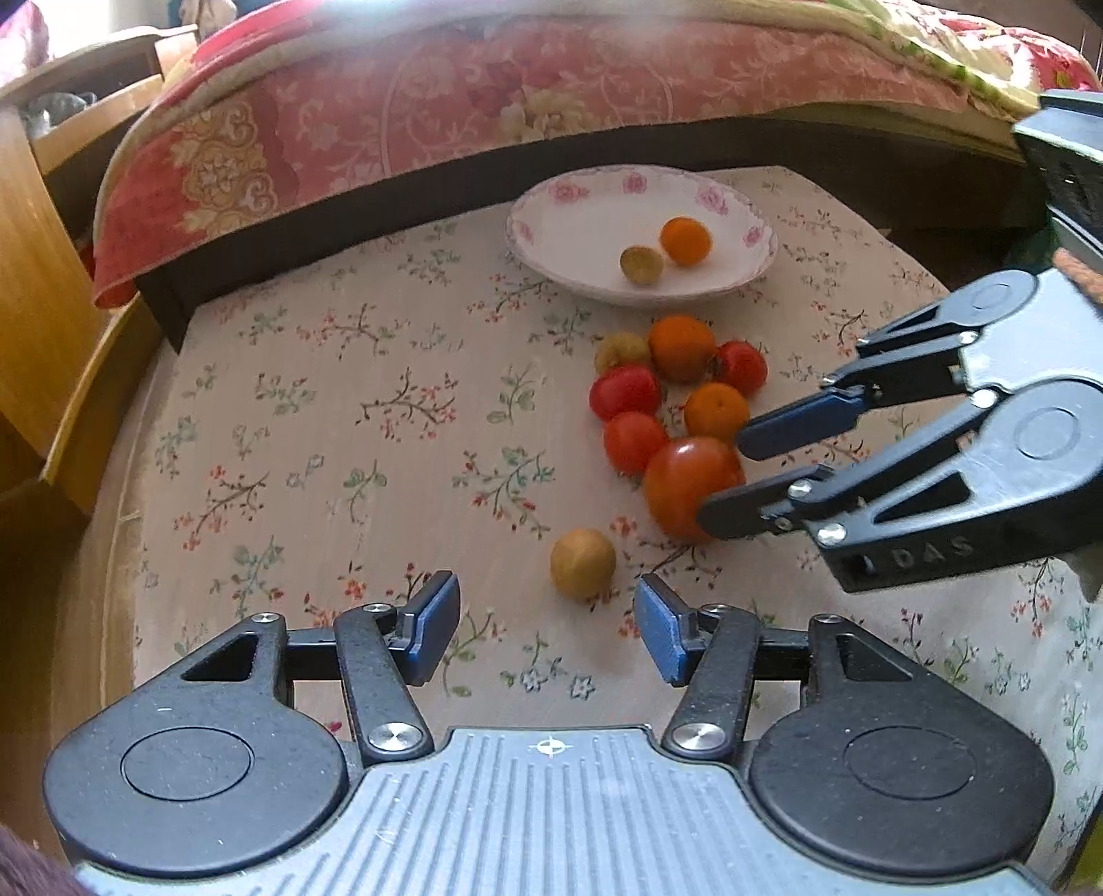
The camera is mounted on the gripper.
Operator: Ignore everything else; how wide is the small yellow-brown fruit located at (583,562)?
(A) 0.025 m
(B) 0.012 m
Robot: A
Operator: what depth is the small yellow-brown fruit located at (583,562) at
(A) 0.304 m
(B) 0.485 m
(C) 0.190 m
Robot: C
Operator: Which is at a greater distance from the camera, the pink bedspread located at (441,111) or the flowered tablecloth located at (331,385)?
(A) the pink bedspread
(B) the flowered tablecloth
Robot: A
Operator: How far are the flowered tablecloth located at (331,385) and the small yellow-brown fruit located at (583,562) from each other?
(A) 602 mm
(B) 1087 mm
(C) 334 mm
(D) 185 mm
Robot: D
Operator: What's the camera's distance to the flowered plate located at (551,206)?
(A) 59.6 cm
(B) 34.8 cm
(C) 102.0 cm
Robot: B
